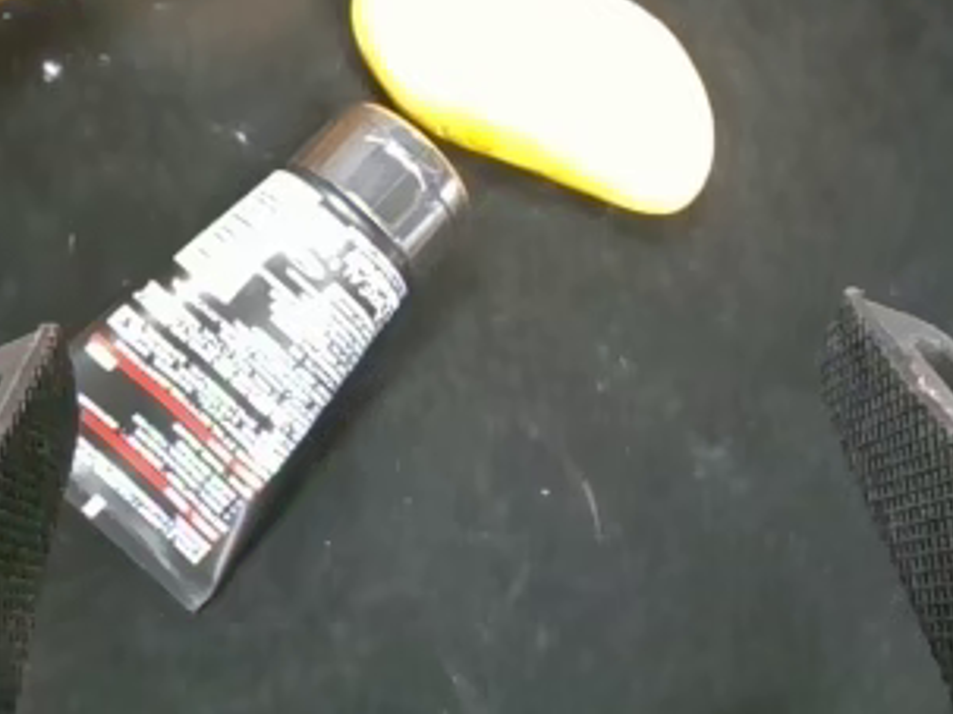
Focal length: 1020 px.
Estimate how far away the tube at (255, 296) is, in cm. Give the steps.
Real span ~ 13.0 cm
Opposite edges: (104, 532), (376, 108)
Span in the image = sqrt((376 - 104)**2 + (532 - 108)**2) = 504 px
Depth = focal length * real span / span in the image = 1020 * 13.0 / 504 = 26.3 cm
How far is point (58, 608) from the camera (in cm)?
24.9
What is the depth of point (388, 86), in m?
0.292
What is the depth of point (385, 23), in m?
0.286
